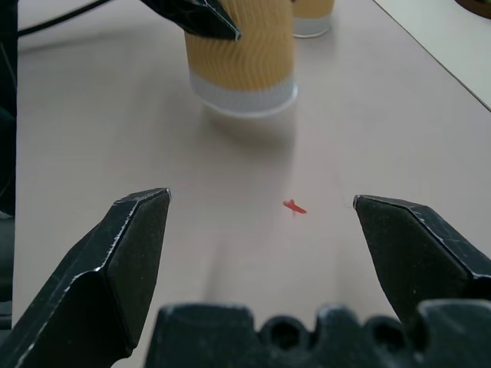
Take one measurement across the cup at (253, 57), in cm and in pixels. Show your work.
True size ≈ 6.8 cm
Edge pixels: (187, 61), (294, 56)
Size in the image = sqrt((294 - 187)^2 + (61 - 56)^2) = 107 px
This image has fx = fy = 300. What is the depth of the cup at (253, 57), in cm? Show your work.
Distance = focal length * true size / size in the image = 300 * 6.8 / 107 = 19.1 cm
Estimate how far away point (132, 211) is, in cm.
7.2
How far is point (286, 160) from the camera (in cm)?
21.3
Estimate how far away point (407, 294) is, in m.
0.074
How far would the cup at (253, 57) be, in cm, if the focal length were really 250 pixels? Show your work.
Distance = focal length * true size / size in the image = 250 * 6.8 / 107 = 15.9 cm
